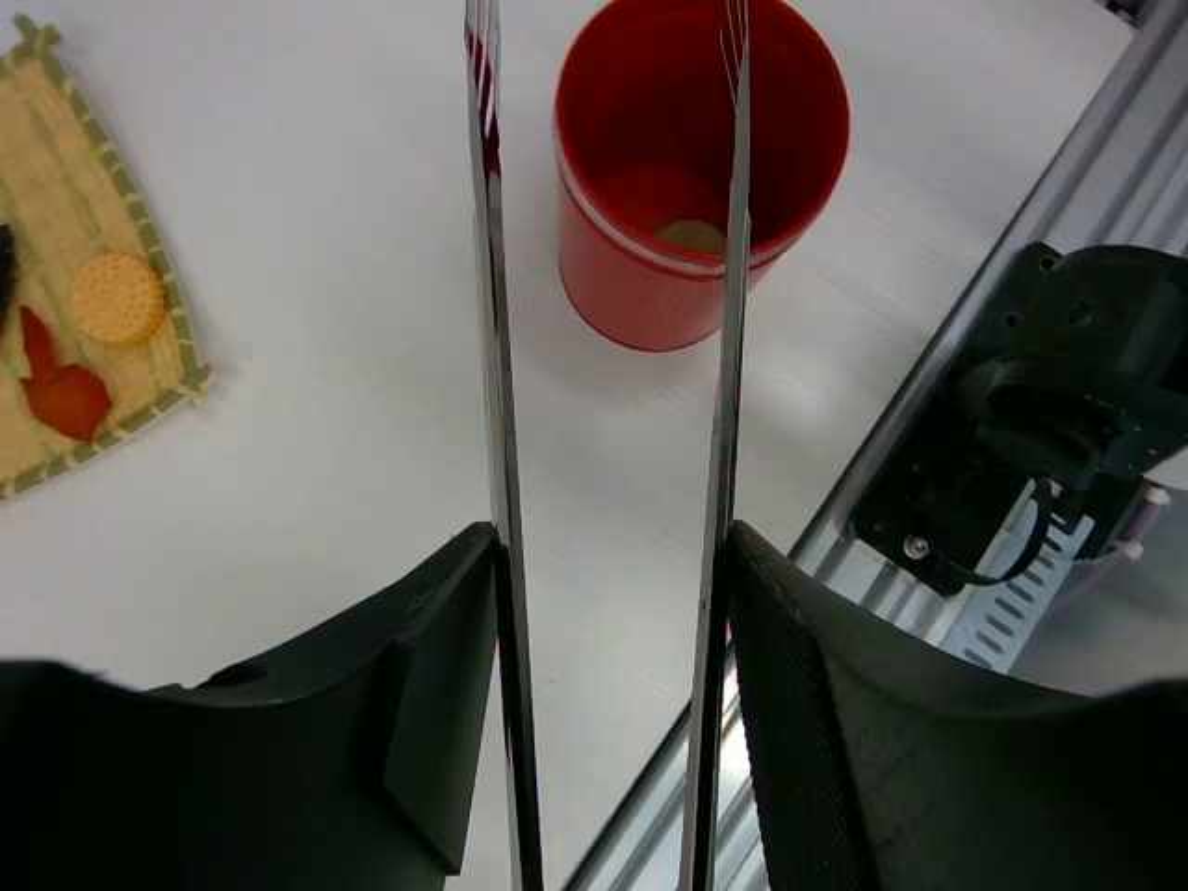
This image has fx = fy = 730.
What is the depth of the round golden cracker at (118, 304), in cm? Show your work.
Real span: about 4.7 cm
Edge pixels: (118, 255), (118, 346)
Span in pixels = 346 - 255 = 91 px
Distance from the camera = focal length * real span / span in pixels = 730 * 4.7 / 91 = 37.7 cm
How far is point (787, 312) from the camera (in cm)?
40.6
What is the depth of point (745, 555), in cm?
12.7
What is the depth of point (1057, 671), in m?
0.399
